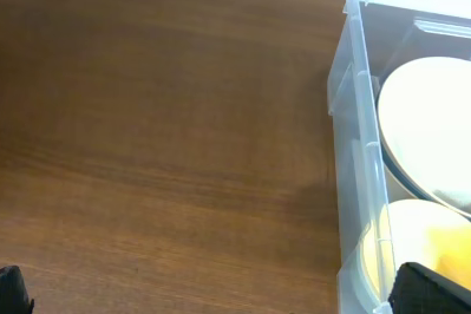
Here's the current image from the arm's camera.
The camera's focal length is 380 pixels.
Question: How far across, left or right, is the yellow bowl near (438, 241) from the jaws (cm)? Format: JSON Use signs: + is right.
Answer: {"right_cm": 20.2}

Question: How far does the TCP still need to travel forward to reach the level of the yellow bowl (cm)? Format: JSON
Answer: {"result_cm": 20.3}

